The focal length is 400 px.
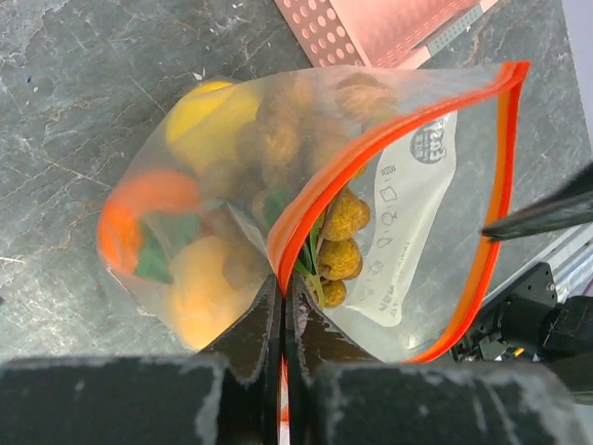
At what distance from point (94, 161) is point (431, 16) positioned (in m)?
0.372

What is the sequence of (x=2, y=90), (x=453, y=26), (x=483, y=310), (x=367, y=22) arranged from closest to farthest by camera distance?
(x=2, y=90) < (x=453, y=26) < (x=367, y=22) < (x=483, y=310)

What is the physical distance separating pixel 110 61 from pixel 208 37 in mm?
84

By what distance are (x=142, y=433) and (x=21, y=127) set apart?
1.092 feet

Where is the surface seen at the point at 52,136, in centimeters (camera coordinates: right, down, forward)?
(-18.4, -6.5, 29.8)

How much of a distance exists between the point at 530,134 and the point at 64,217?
55.9cm

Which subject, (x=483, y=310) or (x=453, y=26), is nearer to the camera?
(x=453, y=26)

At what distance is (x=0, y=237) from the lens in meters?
0.288

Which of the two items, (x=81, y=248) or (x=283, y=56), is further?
(x=283, y=56)

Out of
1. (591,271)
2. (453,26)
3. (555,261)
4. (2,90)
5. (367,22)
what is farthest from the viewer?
(591,271)

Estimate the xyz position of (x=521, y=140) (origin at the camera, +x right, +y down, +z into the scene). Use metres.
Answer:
(0.298, -0.109, 0.531)

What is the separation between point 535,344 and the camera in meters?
0.468

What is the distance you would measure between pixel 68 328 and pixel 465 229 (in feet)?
1.440

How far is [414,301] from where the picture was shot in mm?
470

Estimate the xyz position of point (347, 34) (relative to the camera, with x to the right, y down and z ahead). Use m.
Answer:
(0.039, -0.146, 0.312)

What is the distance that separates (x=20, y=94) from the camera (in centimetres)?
28.7

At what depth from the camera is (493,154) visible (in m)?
0.509

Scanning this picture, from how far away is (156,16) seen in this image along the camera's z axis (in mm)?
324

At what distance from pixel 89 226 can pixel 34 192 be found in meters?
0.045

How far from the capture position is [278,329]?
9.5 cm

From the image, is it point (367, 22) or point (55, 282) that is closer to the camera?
point (55, 282)

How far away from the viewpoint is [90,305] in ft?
1.042

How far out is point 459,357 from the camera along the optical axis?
50.4 centimetres
